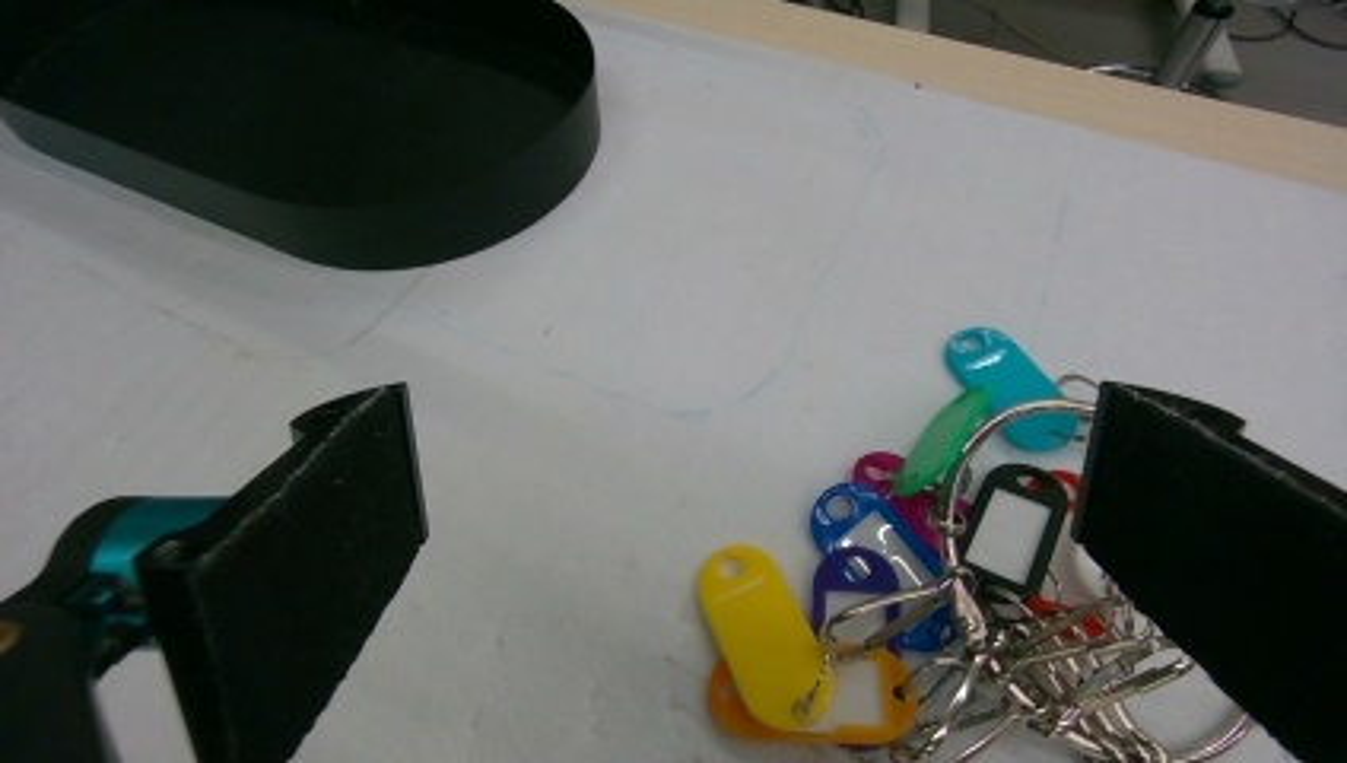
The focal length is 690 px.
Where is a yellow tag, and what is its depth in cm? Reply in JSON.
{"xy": [770, 643], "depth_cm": 16.6}
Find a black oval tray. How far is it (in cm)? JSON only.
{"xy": [373, 131], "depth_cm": 29.5}
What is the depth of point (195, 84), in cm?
31.8
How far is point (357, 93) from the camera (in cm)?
31.1
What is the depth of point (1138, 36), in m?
1.458
